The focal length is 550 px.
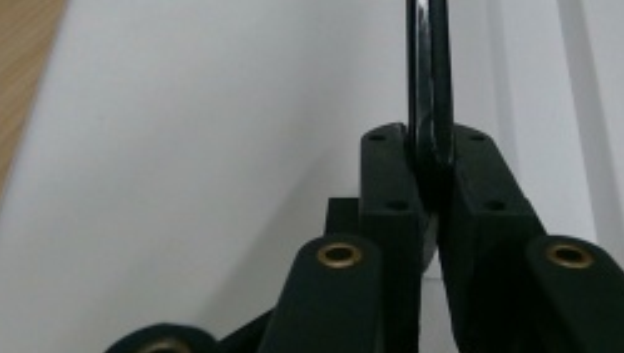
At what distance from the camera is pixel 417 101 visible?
8.8cm

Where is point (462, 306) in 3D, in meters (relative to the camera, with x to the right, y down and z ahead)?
(0.022, 0.019, 0.079)

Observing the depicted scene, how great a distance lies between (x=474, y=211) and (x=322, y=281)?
0.024 metres

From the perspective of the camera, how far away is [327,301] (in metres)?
0.064

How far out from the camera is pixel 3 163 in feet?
1.115

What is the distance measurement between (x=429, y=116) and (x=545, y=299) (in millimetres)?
35

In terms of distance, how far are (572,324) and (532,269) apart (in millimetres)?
11

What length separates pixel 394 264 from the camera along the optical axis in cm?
7.7

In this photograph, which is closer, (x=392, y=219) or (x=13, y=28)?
(x=392, y=219)

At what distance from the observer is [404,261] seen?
0.076m

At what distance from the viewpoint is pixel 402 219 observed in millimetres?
75

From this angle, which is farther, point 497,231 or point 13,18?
point 13,18

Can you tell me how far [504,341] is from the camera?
0.253 ft

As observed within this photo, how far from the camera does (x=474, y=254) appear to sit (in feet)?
0.246

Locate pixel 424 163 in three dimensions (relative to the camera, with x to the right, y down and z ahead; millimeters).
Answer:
(19, -2, 89)
